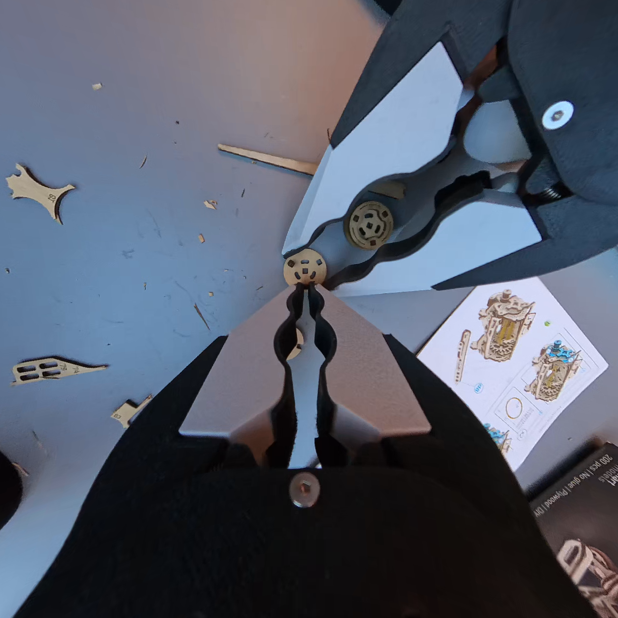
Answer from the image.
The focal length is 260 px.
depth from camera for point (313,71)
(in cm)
Point (313,71) sits about 13.2 centimetres away.
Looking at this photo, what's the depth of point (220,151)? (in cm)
13.5 centimetres from the camera.
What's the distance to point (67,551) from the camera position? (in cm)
Roughly 4.6 centimetres.
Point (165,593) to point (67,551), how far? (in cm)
Approximately 2.2 centimetres.
